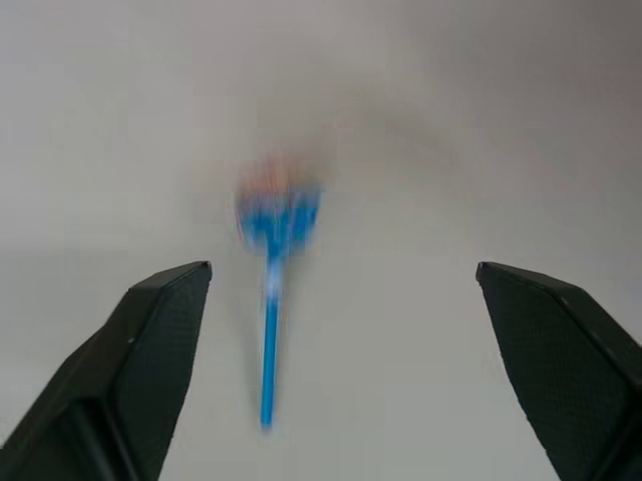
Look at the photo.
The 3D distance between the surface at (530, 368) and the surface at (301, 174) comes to 90 mm.
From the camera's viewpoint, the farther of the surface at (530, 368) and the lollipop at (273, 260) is the lollipop at (273, 260).
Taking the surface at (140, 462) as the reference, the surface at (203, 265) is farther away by 35 mm.
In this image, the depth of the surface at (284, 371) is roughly 139 mm.
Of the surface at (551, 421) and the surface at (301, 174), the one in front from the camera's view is the surface at (551, 421).
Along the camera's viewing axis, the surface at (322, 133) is 137 mm out.
